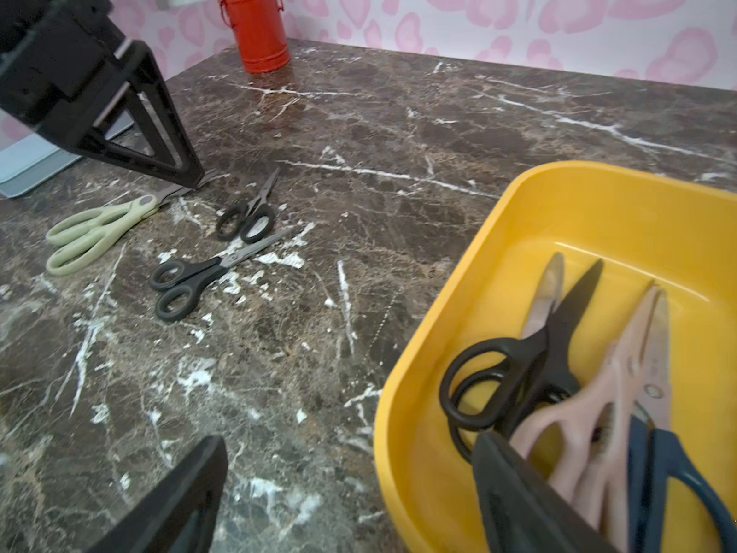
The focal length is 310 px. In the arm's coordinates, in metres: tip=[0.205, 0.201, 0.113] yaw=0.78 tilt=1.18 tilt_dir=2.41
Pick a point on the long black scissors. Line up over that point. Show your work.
Long black scissors: at (533, 373)
Where the gripper would land: (370, 504)
Error right in the picture ~ 0.098 m
Error up in the picture ~ 0.055 m
Picture right, in the arm's axes = (cos(yaw), sin(yaw)) = (cos(0.78), sin(0.78)) = (0.711, 0.703)
Picture up, in the arm's axes = (-sin(yaw), cos(yaw)) = (-0.703, 0.711)
Move = error right * picture right + error up * picture up = 0.098 * (0.711, 0.703) + 0.055 * (-0.703, 0.711) = (0.031, 0.108) m
New position = tip + move = (0.205, 0.201) + (0.031, 0.108) = (0.236, 0.309) m
Length of the move = sqrt(0.031**2 + 0.108**2) = 0.112 m
Already lined up (within 0.02 m)? 0.112 >= 0.02, so no
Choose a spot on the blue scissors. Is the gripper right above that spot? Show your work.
Blue scissors: at (658, 457)
Where the gripper would land: (370, 504)
Error right in the picture ~ 0.146 m
Error up in the picture ~ 0.016 m
Picture right, in the arm's axes = (cos(yaw), sin(yaw)) = (cos(0.78), sin(0.78)) = (0.711, 0.703)
Picture up, in the arm's axes = (-sin(yaw), cos(yaw)) = (-0.703, 0.711)
Move = error right * picture right + error up * picture up = 0.146 * (0.711, 0.703) + 0.016 * (-0.703, 0.711) = (0.093, 0.114) m
New position = tip + move = (0.205, 0.201) + (0.093, 0.114) = (0.298, 0.315) m
Length of the move = sqrt(0.093**2 + 0.114**2) = 0.147 m
Lined up (within 0.02 m)? 0.147 >= 0.02, so no
